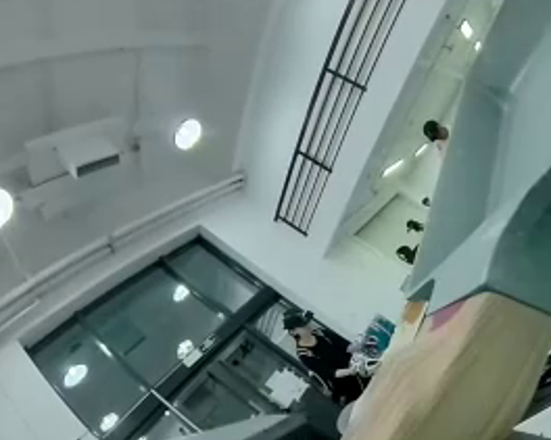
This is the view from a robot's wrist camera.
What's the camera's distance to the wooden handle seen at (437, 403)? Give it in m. roughly 0.058 m
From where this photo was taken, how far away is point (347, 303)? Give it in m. roughly 5.718 m
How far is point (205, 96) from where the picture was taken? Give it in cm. roughly 650.0 cm
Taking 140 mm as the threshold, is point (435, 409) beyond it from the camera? no
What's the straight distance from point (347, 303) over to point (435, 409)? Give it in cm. roughly 600.3 cm
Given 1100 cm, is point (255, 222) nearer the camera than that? yes
